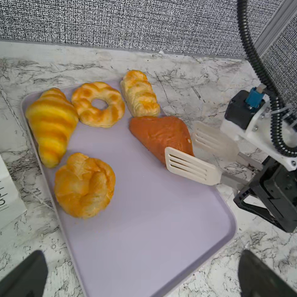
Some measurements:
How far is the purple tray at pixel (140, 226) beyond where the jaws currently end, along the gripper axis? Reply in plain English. Along the gripper's pointing direction, the purple tray at pixel (140, 226) lies ahead of the fingertips by 173 millimetres.
